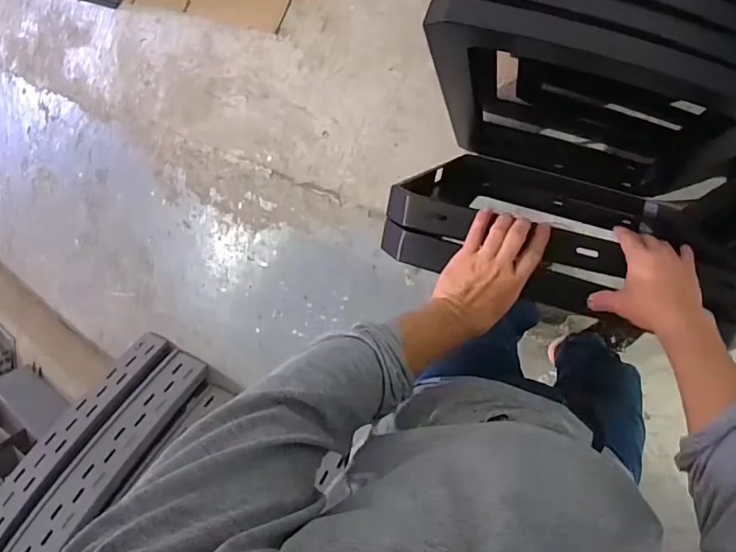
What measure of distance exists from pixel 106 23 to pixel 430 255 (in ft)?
5.441

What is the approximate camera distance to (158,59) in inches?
56.87

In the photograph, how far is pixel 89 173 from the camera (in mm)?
1608

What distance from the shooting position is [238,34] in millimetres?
1357

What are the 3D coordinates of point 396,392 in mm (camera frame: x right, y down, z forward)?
(22, 102, 442)

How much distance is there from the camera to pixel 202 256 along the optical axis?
1.509m

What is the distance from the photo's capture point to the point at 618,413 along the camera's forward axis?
688mm

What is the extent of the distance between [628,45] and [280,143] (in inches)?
40.41

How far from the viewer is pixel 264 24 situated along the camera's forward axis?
1.321 meters

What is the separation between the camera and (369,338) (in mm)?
452

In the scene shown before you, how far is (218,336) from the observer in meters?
1.538

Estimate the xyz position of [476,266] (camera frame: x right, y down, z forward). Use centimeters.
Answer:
(11.6, -1.0, 53.5)

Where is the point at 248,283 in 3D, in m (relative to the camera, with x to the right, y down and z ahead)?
(-0.359, 0.026, 1.489)

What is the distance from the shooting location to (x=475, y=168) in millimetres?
1205
